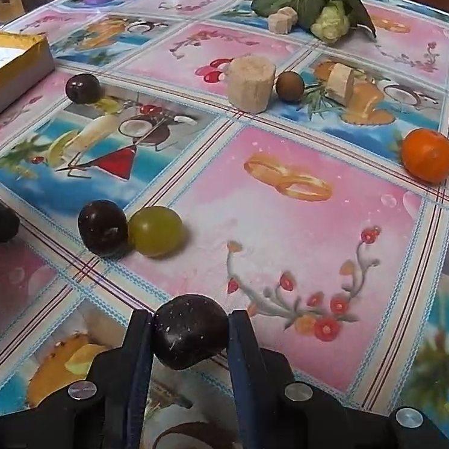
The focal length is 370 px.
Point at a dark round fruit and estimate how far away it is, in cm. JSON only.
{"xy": [189, 327], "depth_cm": 11.1}
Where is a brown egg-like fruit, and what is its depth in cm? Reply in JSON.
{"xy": [290, 88], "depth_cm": 23.7}
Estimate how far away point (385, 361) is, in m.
0.133
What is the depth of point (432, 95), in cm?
25.2
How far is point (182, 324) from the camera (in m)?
0.113
